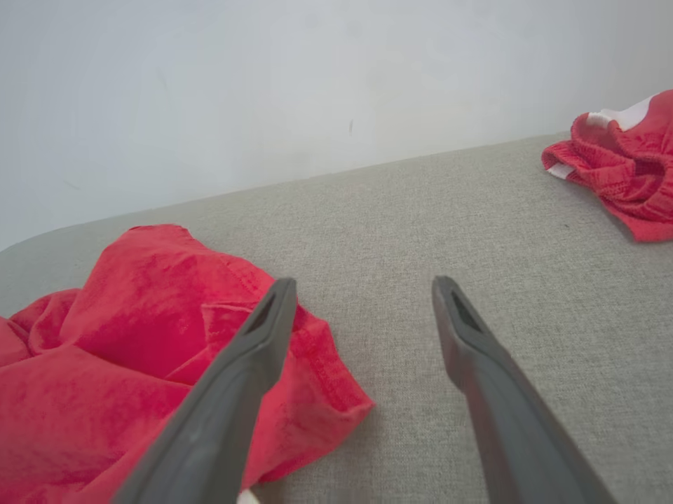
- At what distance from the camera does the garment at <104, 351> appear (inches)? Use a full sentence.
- The garment at <104, 351> sits 7.6 inches from the camera.
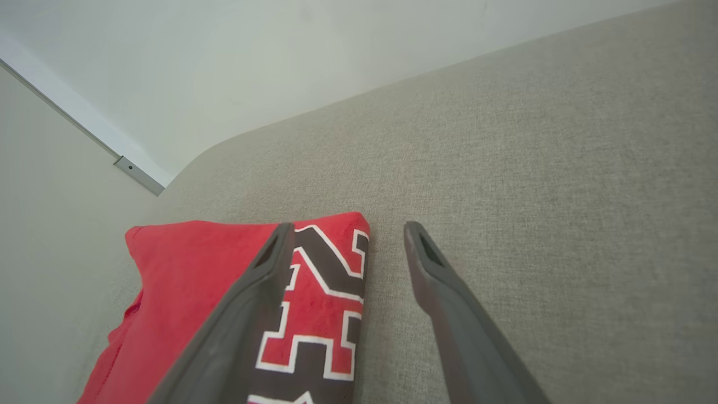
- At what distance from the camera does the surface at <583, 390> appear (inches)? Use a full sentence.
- The surface at <583, 390> sits 3.1 inches from the camera.
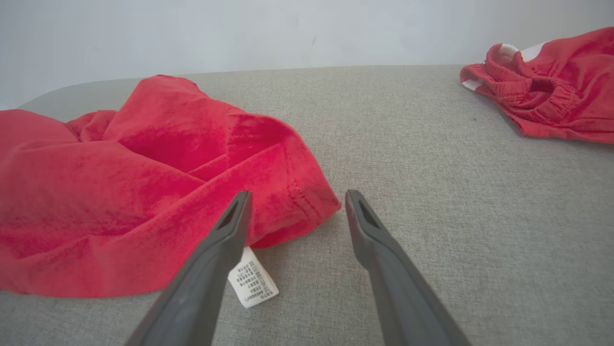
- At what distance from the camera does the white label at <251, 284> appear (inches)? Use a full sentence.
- The white label at <251, 284> sits 4.6 inches from the camera.
